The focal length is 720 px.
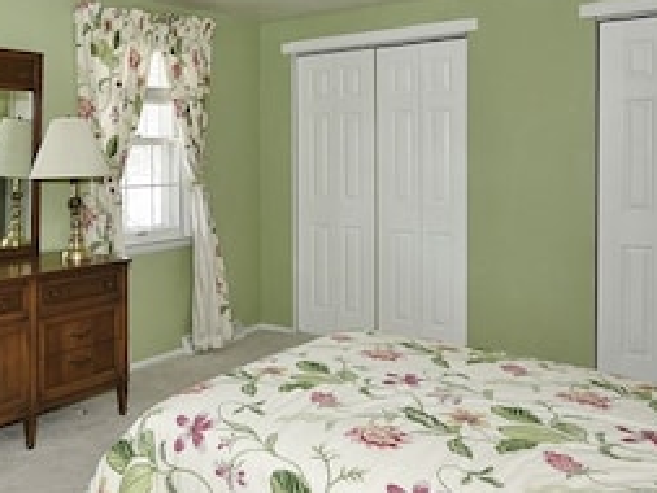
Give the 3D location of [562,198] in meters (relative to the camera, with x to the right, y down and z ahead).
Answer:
(1.25, -0.30, 4.54)

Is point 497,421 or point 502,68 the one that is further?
point 502,68

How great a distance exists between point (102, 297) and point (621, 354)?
9.33ft

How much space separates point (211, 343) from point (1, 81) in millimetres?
2316

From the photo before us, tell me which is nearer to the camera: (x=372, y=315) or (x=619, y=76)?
(x=619, y=76)

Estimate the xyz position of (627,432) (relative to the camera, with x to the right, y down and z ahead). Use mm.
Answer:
(743, 472, 2231)

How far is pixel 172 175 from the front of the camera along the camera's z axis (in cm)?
480

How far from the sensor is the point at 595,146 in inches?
174

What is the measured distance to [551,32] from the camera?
14.5ft

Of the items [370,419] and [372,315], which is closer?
[370,419]

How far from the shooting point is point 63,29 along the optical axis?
3.76 m

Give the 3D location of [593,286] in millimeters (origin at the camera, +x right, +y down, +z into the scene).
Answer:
(1386, 189, 4537)

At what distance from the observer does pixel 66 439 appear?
342cm

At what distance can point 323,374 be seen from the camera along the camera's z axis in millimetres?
2524

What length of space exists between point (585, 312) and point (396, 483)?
2993 mm

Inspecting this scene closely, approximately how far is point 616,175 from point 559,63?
684 millimetres

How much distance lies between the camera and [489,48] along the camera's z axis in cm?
457

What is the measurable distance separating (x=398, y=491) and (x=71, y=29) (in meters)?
3.11

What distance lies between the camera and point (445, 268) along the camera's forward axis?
491 centimetres

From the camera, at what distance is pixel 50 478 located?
9.89ft

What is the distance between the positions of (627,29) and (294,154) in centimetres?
214

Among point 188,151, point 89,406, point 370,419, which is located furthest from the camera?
point 188,151

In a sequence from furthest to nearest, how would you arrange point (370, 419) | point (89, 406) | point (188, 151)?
point (188, 151) → point (89, 406) → point (370, 419)
